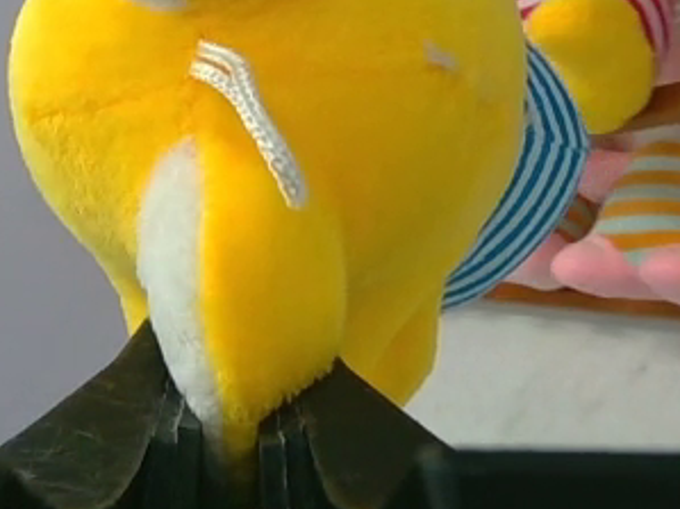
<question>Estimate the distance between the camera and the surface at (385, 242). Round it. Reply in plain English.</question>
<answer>The z-distance from the camera to the surface at (385, 242) is 12 cm.</answer>
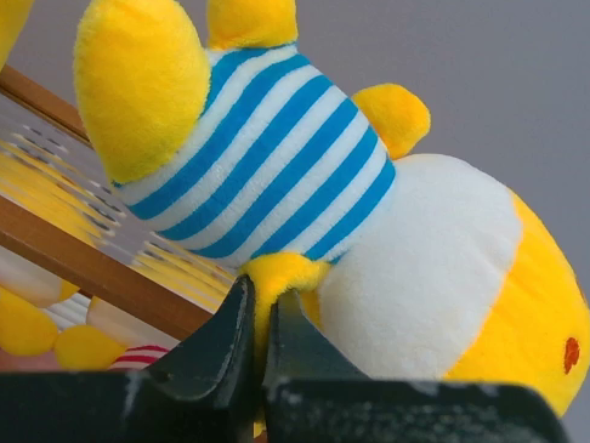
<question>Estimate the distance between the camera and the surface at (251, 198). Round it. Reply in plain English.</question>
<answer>The z-distance from the camera to the surface at (251, 198) is 13 cm.</answer>
